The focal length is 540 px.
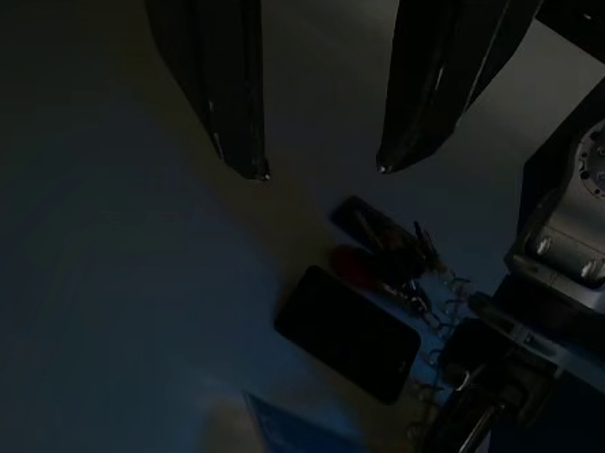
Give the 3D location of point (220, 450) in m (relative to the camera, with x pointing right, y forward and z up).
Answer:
(-0.050, 0.322, -0.135)

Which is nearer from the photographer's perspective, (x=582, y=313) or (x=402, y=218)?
(x=582, y=313)

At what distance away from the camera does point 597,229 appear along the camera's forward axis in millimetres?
299

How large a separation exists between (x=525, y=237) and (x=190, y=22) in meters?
0.292

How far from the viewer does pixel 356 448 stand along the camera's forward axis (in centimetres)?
37.5

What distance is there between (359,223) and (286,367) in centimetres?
21.1

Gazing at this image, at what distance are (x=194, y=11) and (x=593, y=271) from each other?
29.1cm

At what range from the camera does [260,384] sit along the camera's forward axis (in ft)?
1.224

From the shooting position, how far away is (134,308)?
14.09 inches

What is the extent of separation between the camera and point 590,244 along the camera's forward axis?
0.301 meters

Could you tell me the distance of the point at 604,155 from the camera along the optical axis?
294mm

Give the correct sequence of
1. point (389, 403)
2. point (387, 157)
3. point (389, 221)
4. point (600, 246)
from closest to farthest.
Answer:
1. point (387, 157)
2. point (600, 246)
3. point (389, 403)
4. point (389, 221)

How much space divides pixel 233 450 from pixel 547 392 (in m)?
0.185

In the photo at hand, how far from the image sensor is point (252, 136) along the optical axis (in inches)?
3.45

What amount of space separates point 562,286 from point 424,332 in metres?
0.210

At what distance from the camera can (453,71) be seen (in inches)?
3.10

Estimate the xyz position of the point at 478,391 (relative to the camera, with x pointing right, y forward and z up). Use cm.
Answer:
(10.3, 32.1, -9.6)

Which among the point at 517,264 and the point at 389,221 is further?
the point at 389,221

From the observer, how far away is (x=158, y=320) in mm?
363

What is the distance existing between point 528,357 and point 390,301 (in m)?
0.199

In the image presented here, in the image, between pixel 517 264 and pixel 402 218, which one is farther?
pixel 402 218

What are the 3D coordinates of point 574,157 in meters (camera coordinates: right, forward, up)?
(0.148, 0.305, 0.038)

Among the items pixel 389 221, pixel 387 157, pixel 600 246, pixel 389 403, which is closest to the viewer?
pixel 387 157
